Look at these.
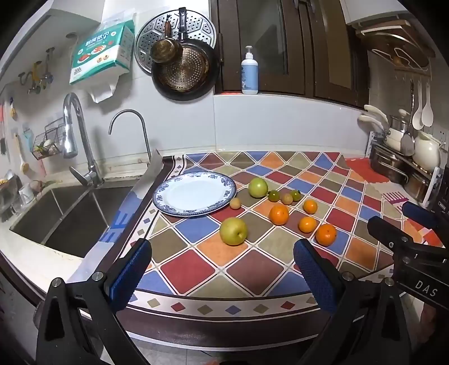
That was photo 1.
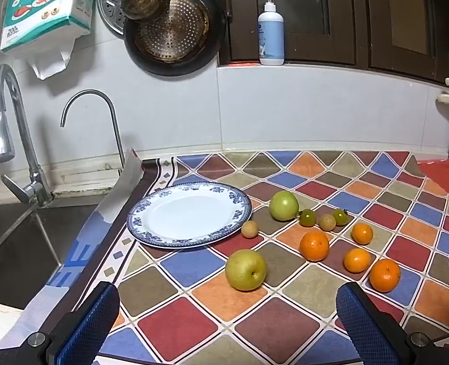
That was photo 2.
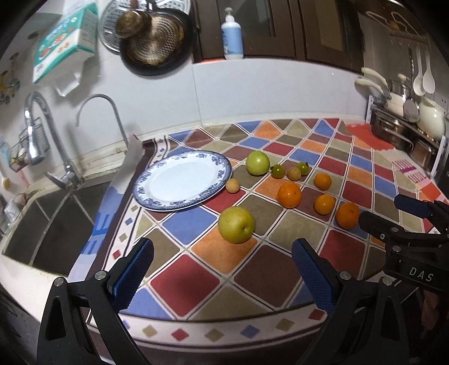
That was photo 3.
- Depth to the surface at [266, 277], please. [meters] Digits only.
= 0.183
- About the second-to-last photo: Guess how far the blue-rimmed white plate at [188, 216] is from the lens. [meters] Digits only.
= 0.458
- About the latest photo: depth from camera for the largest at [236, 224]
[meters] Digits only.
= 0.207
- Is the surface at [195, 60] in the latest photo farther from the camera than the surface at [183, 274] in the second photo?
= Yes.
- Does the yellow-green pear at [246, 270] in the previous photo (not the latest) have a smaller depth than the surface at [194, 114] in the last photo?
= Yes.
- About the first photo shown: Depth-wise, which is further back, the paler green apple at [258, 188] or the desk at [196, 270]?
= paler green apple
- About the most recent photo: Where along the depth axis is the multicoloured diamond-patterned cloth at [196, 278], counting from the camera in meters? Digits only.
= 0.193
